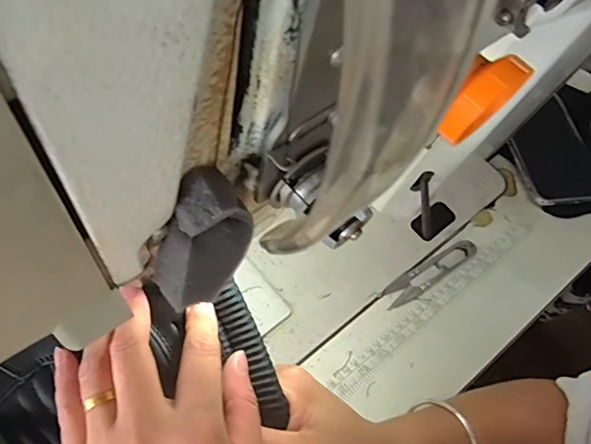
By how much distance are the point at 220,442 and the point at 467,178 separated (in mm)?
460

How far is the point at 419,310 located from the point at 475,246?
0.098 metres

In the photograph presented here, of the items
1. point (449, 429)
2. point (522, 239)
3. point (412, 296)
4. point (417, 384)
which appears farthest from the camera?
point (522, 239)

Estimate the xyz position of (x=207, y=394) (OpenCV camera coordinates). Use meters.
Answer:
(-0.041, 0.079, 0.207)

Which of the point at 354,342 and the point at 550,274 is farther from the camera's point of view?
the point at 550,274

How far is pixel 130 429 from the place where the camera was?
194 millimetres

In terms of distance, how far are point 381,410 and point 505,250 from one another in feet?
0.738

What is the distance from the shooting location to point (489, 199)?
0.563 metres

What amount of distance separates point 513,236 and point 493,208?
0.039 metres

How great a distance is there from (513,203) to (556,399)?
0.242 meters

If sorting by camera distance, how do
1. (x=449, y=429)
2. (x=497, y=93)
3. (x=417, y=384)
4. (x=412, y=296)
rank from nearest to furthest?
(x=497, y=93), (x=449, y=429), (x=417, y=384), (x=412, y=296)

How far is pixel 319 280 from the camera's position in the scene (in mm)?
479

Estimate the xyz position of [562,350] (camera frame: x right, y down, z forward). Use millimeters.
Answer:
(361, 178, 686)

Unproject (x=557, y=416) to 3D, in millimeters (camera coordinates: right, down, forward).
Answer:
(189, 144, 365)

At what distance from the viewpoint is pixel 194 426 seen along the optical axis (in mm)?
197

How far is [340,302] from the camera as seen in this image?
47.4 cm

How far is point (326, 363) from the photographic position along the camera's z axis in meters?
0.441

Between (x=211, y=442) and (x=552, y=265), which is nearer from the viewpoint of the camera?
(x=211, y=442)

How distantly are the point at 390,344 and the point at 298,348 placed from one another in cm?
8.8

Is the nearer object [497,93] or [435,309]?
[497,93]

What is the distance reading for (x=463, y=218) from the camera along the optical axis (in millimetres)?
546

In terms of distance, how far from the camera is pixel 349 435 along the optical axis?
269mm

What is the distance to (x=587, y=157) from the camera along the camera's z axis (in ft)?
1.941
